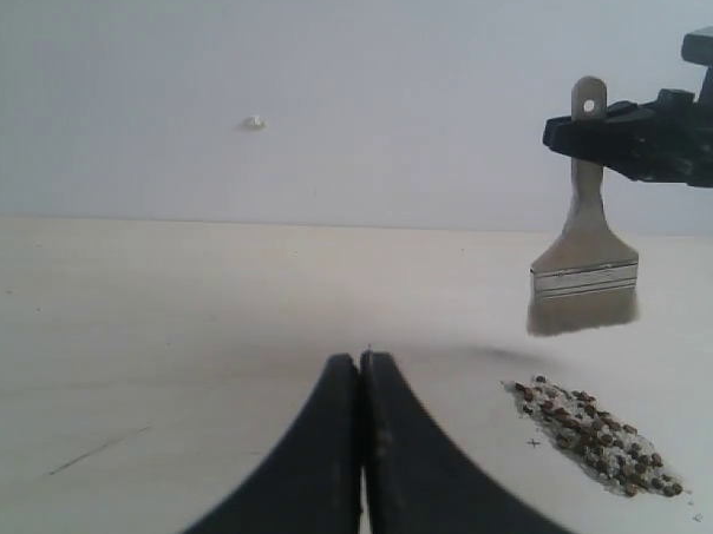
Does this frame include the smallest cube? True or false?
False
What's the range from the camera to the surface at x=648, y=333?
~61.8 centimeters
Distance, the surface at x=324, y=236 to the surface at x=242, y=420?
~35.6 centimeters
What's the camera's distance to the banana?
The camera can't see the banana from here.
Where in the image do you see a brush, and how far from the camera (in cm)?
x=582, y=274, 45.1 centimeters
